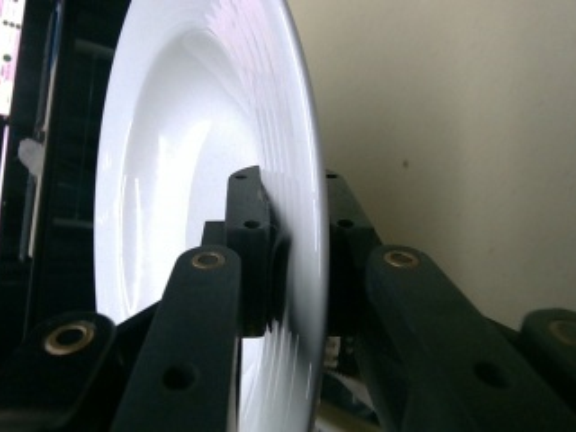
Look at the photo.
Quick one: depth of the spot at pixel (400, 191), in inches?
That's 6.6 in.
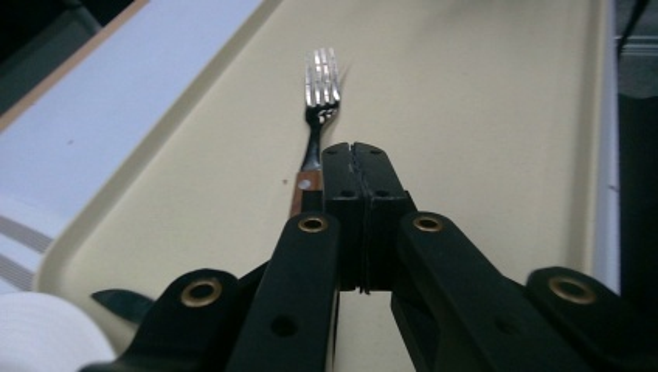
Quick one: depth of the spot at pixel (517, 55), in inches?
That's 8.1 in.
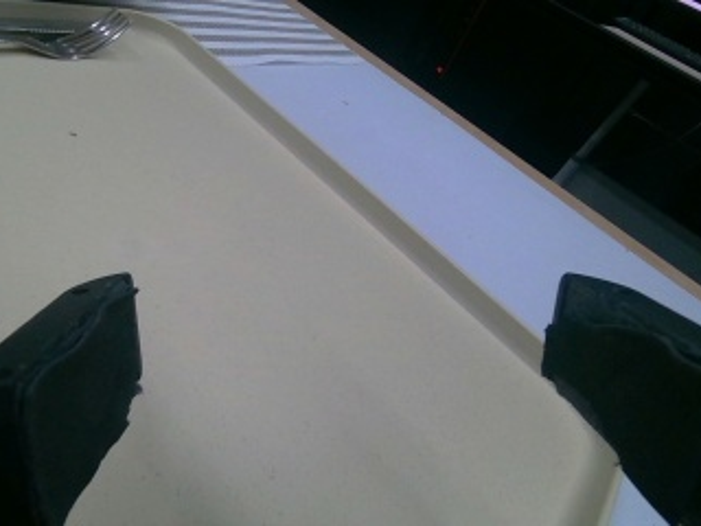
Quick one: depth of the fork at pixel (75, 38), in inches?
That's 10.6 in.
